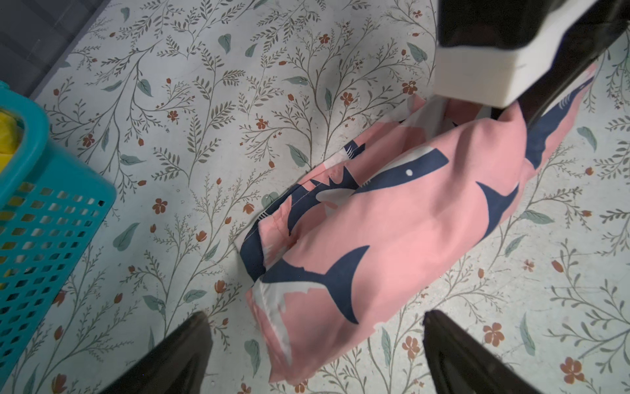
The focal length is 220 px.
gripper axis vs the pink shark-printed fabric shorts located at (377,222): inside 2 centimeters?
No.
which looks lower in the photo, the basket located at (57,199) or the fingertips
The fingertips.
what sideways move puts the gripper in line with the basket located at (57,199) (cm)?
21.6 to the left
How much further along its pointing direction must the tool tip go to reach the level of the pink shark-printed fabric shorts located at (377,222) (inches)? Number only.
2.0
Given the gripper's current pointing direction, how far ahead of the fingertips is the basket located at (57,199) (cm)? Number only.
10.2
